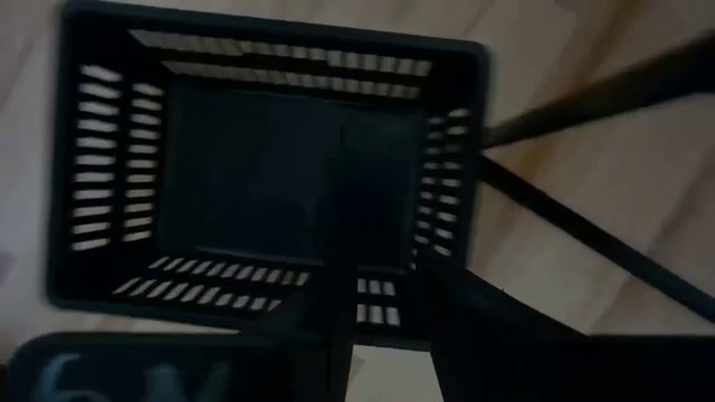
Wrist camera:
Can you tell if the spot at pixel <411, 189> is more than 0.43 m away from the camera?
no
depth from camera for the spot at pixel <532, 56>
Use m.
0.174 m
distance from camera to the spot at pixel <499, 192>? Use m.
0.181 m
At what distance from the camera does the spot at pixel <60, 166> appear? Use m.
0.130 m
